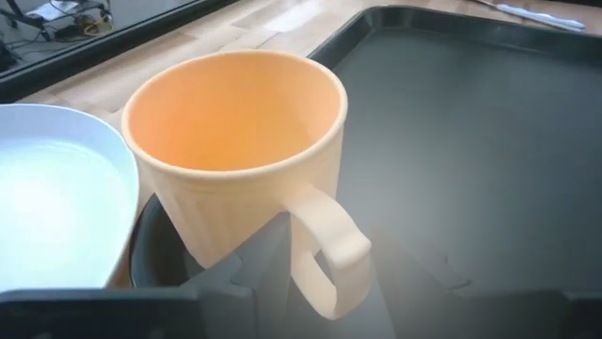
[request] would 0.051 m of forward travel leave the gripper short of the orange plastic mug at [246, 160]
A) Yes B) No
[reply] A
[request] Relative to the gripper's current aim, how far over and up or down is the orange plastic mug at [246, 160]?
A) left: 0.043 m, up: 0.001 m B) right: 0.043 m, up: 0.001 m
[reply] A
